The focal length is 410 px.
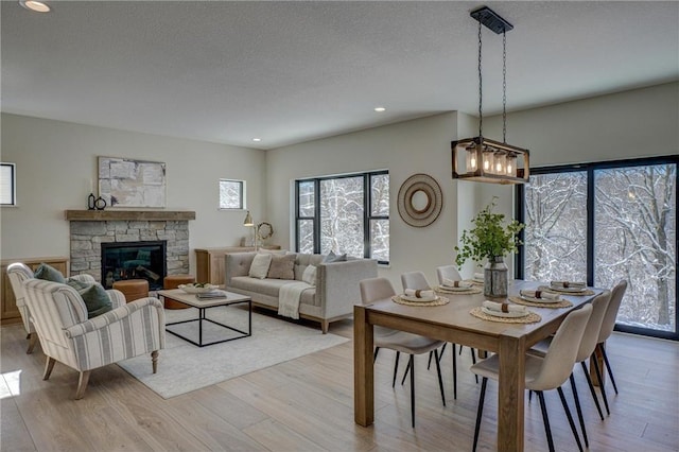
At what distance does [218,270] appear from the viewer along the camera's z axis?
7117 millimetres

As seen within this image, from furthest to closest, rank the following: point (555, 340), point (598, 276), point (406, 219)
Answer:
point (406, 219) > point (598, 276) > point (555, 340)

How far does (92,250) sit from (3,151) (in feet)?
5.65

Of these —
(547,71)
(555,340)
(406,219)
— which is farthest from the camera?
(406,219)

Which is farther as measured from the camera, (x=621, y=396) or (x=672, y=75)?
(x=672, y=75)

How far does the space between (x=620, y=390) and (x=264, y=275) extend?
14.2ft

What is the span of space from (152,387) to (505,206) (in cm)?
463

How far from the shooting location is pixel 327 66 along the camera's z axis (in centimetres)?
379

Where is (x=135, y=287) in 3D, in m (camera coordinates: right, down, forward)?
(-2.81, 0.84, 5.66)

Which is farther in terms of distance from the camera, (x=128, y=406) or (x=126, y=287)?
(x=126, y=287)

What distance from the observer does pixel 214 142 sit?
7547 millimetres

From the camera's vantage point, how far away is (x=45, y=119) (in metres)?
5.76

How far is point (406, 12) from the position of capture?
280cm

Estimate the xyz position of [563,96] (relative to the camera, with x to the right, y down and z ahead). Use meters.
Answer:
(2.58, -1.49, 4.73)

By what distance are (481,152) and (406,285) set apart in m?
1.35

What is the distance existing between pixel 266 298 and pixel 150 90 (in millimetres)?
2844

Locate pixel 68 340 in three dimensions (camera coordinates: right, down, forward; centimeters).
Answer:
(-196, 83, 298)

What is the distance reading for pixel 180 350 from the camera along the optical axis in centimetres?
415

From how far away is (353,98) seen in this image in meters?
4.80

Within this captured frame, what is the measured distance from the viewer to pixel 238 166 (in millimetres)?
7945

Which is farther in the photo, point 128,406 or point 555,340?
point 128,406

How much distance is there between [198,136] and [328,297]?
3943 mm

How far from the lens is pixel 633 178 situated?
4.64 meters
